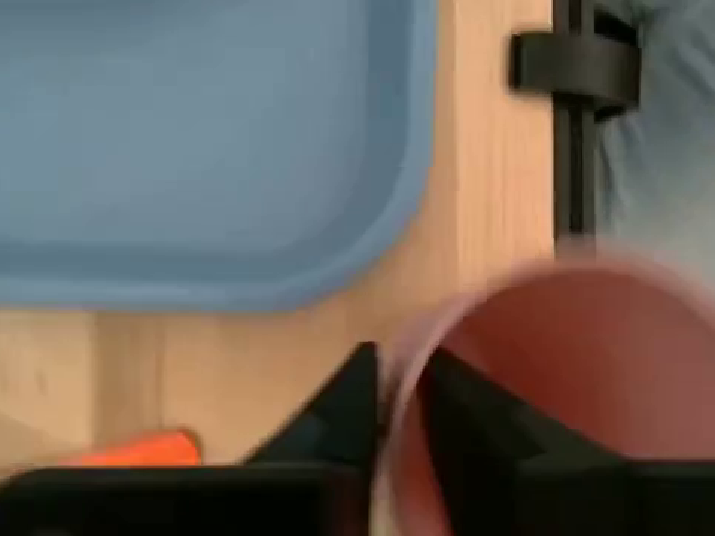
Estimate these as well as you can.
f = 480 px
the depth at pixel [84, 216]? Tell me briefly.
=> Pixel [84, 216] has a depth from the camera of 7 inches.
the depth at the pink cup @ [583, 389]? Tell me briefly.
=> The pink cup @ [583, 389] has a depth from the camera of 5 inches.
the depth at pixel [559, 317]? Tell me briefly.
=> Pixel [559, 317] has a depth from the camera of 4 inches.
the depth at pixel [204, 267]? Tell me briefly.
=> Pixel [204, 267] has a depth from the camera of 7 inches.
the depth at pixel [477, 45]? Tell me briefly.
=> Pixel [477, 45] has a depth from the camera of 8 inches.
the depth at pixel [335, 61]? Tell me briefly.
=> Pixel [335, 61] has a depth from the camera of 7 inches.
